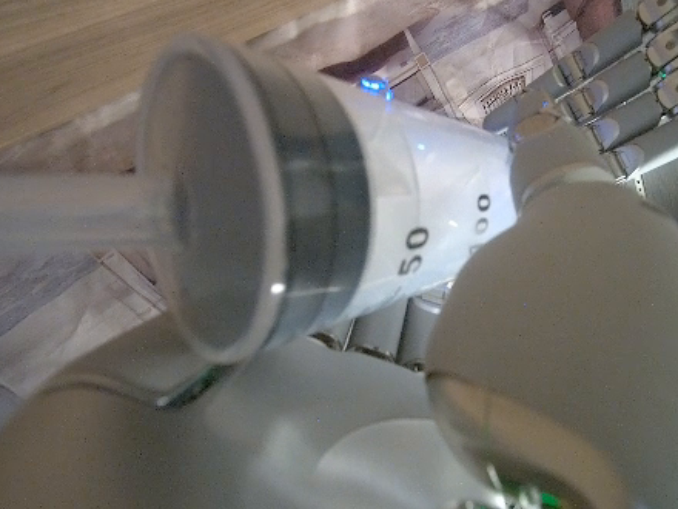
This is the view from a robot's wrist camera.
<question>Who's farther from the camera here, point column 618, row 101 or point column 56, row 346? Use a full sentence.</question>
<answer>Checking point column 618, row 101 against point column 56, row 346, the farther from the camera turns out to be point column 56, row 346.</answer>
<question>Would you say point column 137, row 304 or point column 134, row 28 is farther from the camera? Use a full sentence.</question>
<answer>Depth comparison of point column 137, row 304 and point column 134, row 28: the farther is point column 137, row 304.</answer>
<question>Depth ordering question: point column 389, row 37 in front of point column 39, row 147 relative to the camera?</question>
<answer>No.</answer>
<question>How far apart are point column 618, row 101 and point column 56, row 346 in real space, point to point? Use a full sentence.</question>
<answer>Measured point to point, point column 618, row 101 and point column 56, row 346 are 63.1cm apart.</answer>
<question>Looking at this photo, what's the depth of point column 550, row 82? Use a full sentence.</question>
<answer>Looking through the camera, point column 550, row 82 is about 18.7cm away.</answer>
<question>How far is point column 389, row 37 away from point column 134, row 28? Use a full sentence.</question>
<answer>The estimated distance from point column 134, row 28 to point column 389, row 37 is 41.2cm.</answer>
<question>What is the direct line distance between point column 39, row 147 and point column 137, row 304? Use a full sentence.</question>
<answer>Going straight from point column 39, row 147 to point column 137, row 304 covers 19.5cm.</answer>
